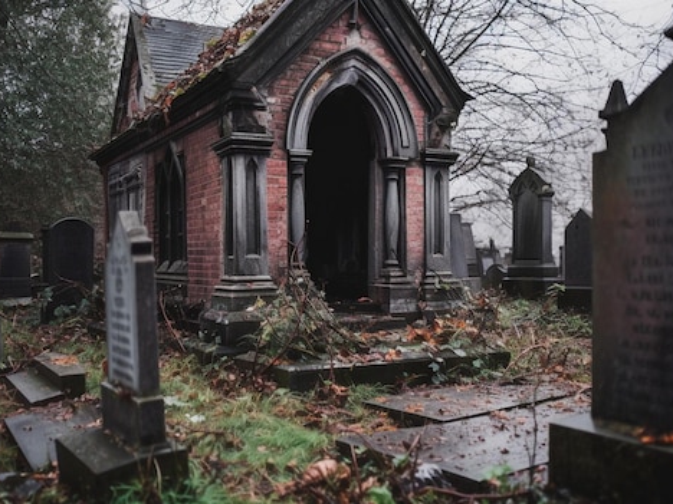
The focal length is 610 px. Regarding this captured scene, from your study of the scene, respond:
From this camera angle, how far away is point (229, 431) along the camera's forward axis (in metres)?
4.63

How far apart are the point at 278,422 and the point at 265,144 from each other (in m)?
3.64

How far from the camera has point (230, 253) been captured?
733cm

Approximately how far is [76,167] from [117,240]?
19.1m

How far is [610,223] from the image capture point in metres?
3.38

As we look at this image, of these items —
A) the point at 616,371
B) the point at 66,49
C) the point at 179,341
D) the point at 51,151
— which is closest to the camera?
the point at 616,371

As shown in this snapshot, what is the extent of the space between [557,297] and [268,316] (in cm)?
631

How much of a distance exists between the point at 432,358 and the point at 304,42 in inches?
164

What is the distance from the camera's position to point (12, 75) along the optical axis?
1501cm

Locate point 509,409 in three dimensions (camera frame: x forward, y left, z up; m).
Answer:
(5.36, -1.49, -1.37)

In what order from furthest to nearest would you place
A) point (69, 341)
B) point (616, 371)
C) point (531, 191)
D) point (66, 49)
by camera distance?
point (66, 49), point (531, 191), point (69, 341), point (616, 371)

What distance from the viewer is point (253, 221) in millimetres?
7318

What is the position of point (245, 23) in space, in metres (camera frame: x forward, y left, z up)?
(8.36, 1.27, 3.18)

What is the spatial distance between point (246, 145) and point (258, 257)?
1348mm

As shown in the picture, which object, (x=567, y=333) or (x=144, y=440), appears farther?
(x=567, y=333)

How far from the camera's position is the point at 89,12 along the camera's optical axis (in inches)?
512

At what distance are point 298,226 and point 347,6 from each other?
292 centimetres

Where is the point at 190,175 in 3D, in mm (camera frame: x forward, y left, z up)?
(8483, 2073, 1082)

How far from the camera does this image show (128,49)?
1323 cm

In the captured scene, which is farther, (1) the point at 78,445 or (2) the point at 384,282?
(2) the point at 384,282

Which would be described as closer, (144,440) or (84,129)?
(144,440)

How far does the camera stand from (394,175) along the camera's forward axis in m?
8.26

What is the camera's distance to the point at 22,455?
410 cm
